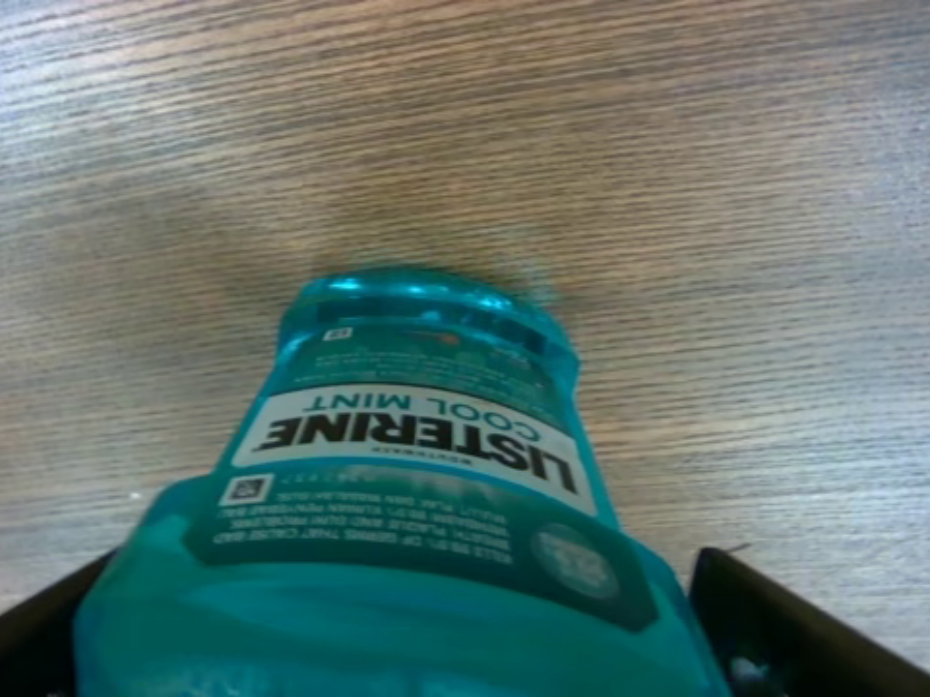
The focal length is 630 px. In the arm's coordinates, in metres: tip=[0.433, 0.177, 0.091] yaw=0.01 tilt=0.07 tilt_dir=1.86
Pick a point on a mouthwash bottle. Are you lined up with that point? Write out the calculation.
Mouthwash bottle: at (394, 558)
Going straight down, the gripper lands at: (428, 343)
Error right in the image ~ -0.003 m
Error up in the image ~ 0.018 m (as if seen from straight overhead; perspective puts the point's pixel below the landing spot)
Image right, in the arm's axes = (cos(yaw), sin(yaw)) = (cos(0.01), sin(0.01)) = (1.000, 0.010)
Image up, in the arm's axes = (-sin(yaw), cos(yaw)) = (-0.010, 1.000)
Move = error right * image right + error up * image up = -0.003 * (1.000, 0.010) + 0.018 * (-0.010, 1.000) = (-0.003, 0.018) m
Goal = tip + move = (0.433, 0.177) + (-0.003, 0.018) = (0.430, 0.195) m
Length of the move = sqrt((-0.003)**2 + 0.018**2) = 0.018 m
Lined up (within 0.02 m)? 0.018 < 0.02, so yes
